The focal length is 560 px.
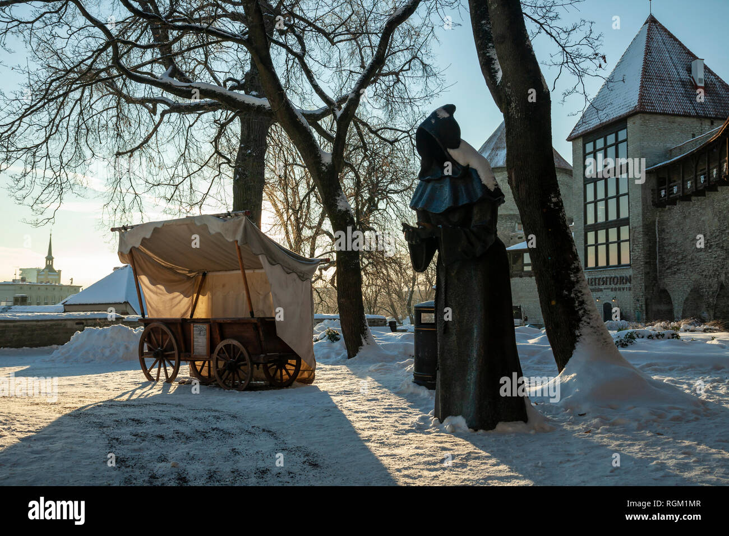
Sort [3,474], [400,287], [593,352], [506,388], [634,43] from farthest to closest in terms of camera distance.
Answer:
[634,43] → [400,287] → [593,352] → [506,388] → [3,474]

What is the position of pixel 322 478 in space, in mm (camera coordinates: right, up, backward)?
(-317, -1595, -4219)

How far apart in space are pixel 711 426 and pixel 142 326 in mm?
18311

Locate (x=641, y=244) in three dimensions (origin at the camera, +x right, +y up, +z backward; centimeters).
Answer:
(1625, 140, -3269)

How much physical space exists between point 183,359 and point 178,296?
1.67 meters

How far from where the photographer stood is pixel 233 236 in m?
8.45

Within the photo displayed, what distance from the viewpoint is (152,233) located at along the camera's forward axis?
9.52 m

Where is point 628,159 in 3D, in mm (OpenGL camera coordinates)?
(15893, 6522, -33469)

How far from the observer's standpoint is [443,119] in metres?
6.33

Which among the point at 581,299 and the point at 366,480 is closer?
the point at 366,480

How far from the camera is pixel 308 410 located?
23.6ft

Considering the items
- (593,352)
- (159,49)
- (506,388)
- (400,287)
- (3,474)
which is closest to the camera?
(3,474)

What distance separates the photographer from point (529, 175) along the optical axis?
26.1ft

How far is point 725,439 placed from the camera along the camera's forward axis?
207 inches

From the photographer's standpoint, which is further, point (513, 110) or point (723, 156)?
point (723, 156)

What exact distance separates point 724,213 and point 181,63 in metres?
25.1

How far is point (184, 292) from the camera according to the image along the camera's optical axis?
11.0 meters

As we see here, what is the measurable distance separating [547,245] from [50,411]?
6828 mm

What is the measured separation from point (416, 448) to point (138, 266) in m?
7.47

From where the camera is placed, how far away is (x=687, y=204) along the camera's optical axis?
97.8ft

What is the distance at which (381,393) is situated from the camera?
866 cm

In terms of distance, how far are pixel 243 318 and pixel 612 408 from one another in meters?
5.45

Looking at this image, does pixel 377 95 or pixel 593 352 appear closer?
pixel 593 352
